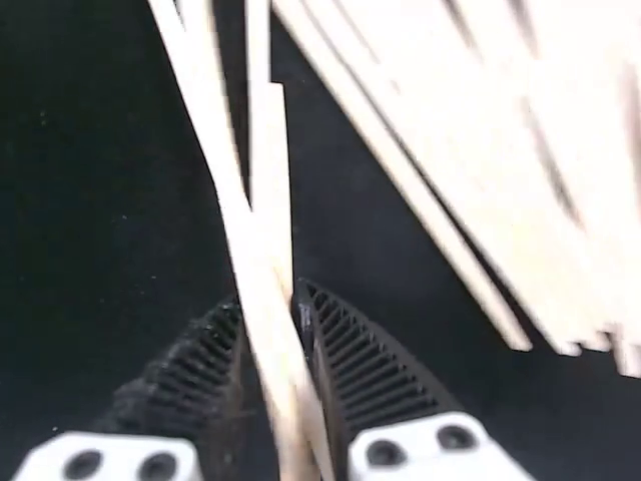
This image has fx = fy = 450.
Which one's nearer, the spot at pixel (355, 364) or the spot at pixel (169, 115)? Use a full sentence.
Answer:
Of the spot at pixel (355, 364) and the spot at pixel (169, 115), the shallower in depth is the spot at pixel (355, 364).
Which lies at the greater depth: the spot at pixel (255, 28) or the spot at pixel (458, 243)? Use a full sentence.
Answer:
Out of the spot at pixel (255, 28) and the spot at pixel (458, 243), the one further from the camera is the spot at pixel (458, 243).
need distance the spot at pixel (255, 28) to the spot at pixel (38, 197)
Use a full sentence.
Answer:
distance from the spot at pixel (255, 28) to the spot at pixel (38, 197) is roughly 8.2 centimeters
How far away from the viewer does the spot at pixel (38, 197) sit? Use a full sentence.
Answer:
From the lens, the spot at pixel (38, 197) is about 13.8 centimeters away.
How long would a straight line from the spot at pixel (169, 115) to the spot at pixel (449, 198) be? Use a full sentence.
Answer:
From the spot at pixel (169, 115) to the spot at pixel (449, 198) it is 9.3 centimeters.
The spot at pixel (449, 198) is less than 10 centimeters from camera, true? (yes/no)
Answer:
no
At what distance from the camera does the spot at pixel (378, 284) appear? Use a full sentence.
Answer:
The camera sees the spot at pixel (378, 284) at a depth of 15.9 centimeters.
